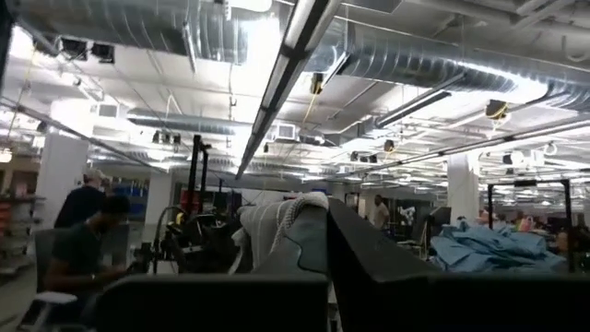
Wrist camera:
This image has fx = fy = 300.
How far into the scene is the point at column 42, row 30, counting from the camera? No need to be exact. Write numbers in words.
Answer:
Two hundred forty centimetres.
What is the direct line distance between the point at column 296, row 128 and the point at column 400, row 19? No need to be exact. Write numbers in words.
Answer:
Two hundred eighty-four centimetres.
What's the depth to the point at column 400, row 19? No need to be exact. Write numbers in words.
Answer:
Two hundred forty-eight centimetres.
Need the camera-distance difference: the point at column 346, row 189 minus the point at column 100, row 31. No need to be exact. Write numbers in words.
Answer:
Three hundred five centimetres.
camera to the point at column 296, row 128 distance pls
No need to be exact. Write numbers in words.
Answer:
Five hundred thirteen centimetres.
